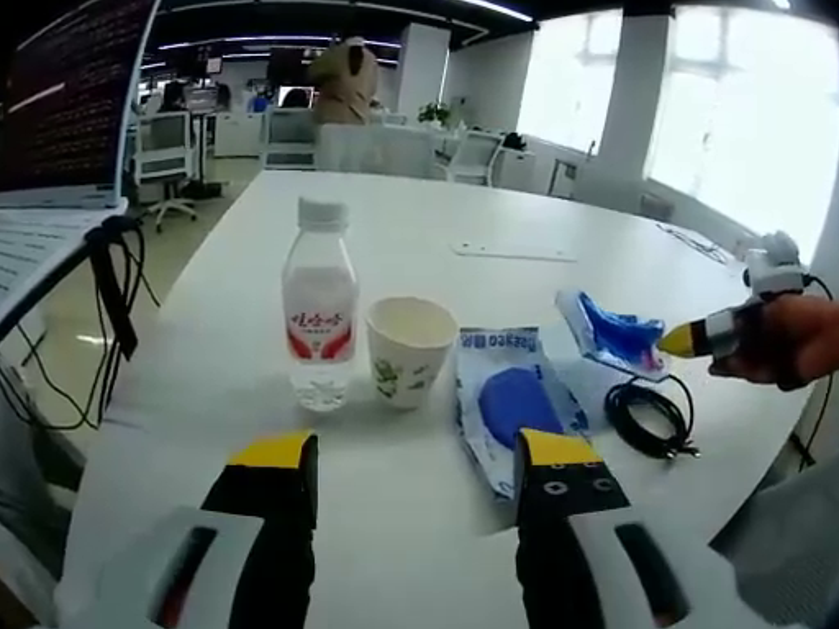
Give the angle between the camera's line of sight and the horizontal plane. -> 33 degrees
